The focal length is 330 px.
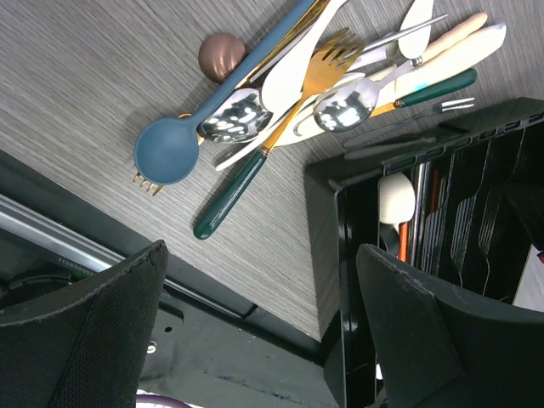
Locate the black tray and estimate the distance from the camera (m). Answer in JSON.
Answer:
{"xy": [342, 280], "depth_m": 0.273}

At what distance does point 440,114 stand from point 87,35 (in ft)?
0.934

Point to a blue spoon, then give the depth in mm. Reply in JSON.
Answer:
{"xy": [166, 151], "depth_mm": 211}

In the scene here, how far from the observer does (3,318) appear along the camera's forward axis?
0.066 meters

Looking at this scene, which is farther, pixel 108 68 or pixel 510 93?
pixel 510 93

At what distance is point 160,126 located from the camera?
0.206 m

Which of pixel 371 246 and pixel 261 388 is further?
pixel 261 388

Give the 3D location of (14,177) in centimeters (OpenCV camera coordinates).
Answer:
(-16.9, -1.9, 21.6)

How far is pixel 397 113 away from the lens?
285 millimetres

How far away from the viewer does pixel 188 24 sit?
199mm

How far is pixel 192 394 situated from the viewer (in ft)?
1.128

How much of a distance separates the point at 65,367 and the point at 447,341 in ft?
0.277

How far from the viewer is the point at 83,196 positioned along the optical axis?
8.70 inches

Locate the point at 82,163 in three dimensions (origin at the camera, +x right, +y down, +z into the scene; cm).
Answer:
(-12.1, -2.7, 21.2)

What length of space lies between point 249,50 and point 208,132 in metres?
0.060

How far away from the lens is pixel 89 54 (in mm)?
188

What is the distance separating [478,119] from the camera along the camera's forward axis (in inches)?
11.44

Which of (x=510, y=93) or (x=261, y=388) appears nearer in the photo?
(x=510, y=93)

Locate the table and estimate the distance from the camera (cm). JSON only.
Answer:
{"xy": [102, 76], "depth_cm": 19.5}

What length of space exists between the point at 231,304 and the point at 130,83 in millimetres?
227

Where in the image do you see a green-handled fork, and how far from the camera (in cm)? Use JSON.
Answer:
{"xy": [238, 191], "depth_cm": 25.2}
